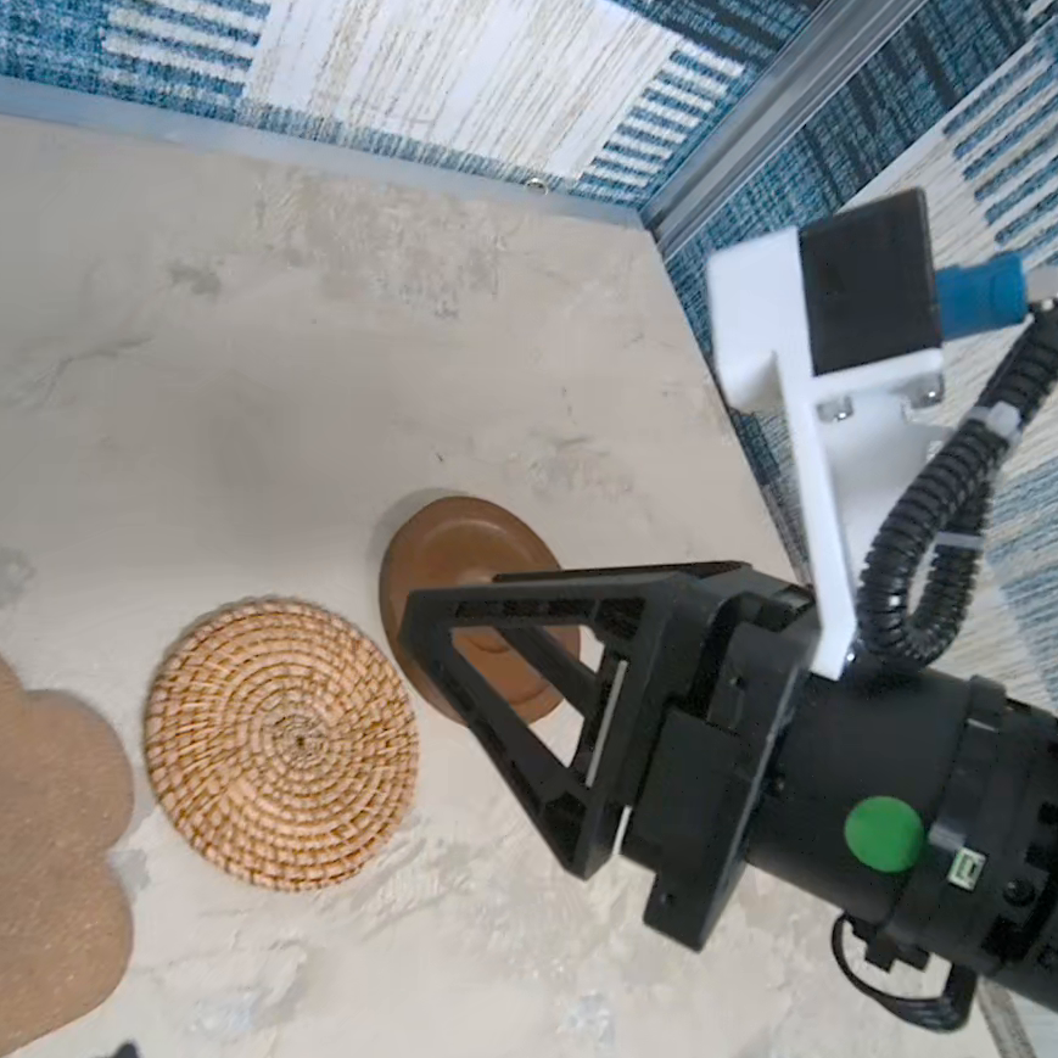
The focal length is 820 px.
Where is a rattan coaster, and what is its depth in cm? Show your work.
Position in the image: (280, 712)
Opposite edges: (177, 644), (385, 841)
Span in the image = √((385 - 177)² + (841 - 644)²) = 286 px
Actual span ≈ 10.5 cm
Distance from the camera = focal length × actual span / span in the image = 820 × 10.5 / 286 = 30.1 cm
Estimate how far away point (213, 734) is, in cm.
30.0
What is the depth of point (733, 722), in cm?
15.7
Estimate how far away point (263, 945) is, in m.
0.292
